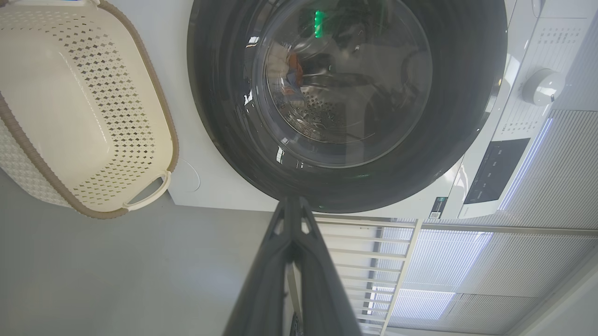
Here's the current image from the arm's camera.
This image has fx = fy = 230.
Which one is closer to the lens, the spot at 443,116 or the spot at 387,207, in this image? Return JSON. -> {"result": "spot at 443,116"}
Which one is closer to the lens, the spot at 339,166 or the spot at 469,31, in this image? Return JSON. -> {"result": "spot at 469,31"}
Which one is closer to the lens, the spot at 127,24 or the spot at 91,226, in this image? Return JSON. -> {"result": "spot at 127,24"}
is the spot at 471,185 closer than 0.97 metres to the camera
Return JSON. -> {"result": true}
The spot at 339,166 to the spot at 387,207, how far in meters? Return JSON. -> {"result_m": 0.151}
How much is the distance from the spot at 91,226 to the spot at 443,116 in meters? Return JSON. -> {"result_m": 0.641}
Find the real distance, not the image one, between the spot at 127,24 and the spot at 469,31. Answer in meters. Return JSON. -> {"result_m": 0.480}
